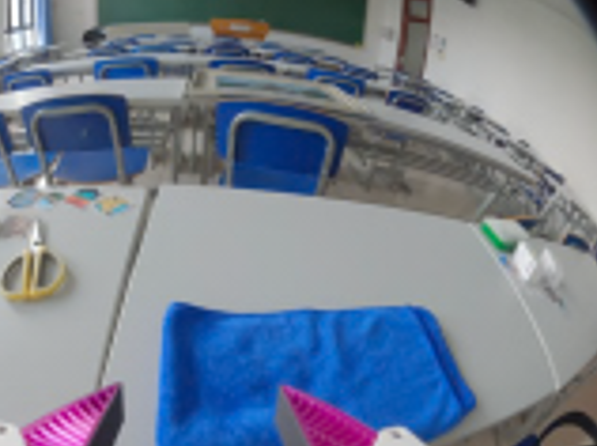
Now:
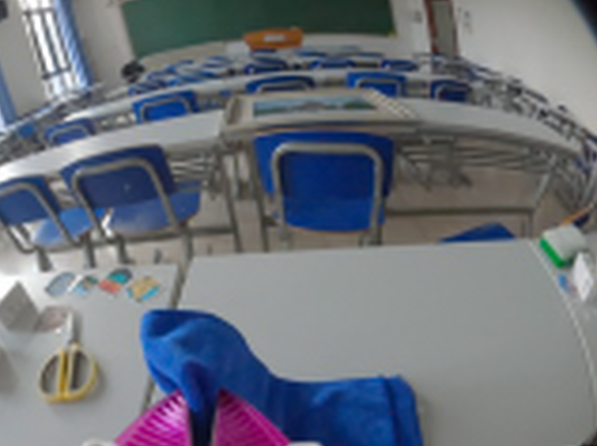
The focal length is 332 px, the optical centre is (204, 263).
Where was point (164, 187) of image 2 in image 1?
[120, 138]
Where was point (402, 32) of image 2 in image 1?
[369, 45]
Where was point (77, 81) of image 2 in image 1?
[37, 39]
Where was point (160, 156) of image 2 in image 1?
[123, 107]
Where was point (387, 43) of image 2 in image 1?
[351, 52]
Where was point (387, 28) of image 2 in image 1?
[355, 39]
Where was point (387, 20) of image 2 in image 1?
[357, 32]
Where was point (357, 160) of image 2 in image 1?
[311, 138]
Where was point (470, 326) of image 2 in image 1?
[418, 270]
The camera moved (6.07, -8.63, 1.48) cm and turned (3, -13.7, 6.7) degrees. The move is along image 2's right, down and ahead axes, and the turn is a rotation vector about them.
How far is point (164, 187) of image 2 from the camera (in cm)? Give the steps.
Same point in image 1: (120, 138)
Lens distortion: too large to triangulate
Estimated depth ≈ 105.0 cm
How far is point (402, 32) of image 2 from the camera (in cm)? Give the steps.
Same point in image 1: (369, 45)
Lens distortion: too large to triangulate
Estimated depth ≈ 470.1 cm
